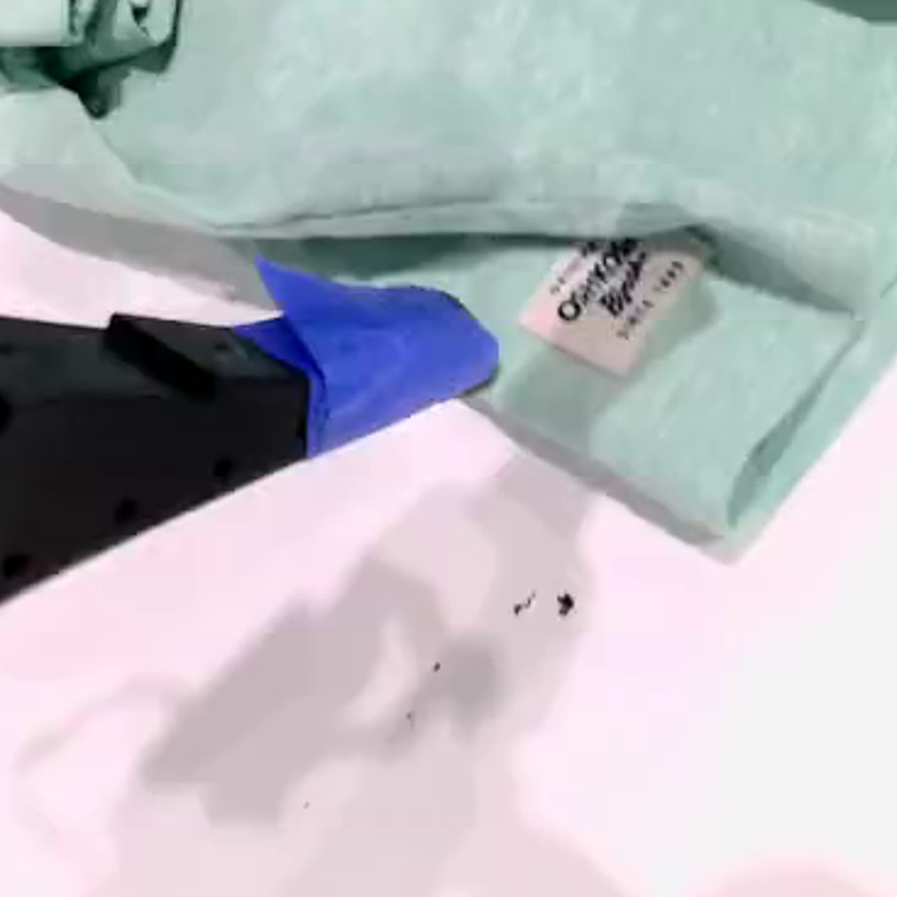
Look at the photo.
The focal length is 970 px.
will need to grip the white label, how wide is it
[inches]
0.8 inches
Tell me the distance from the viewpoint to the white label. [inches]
4.9 inches
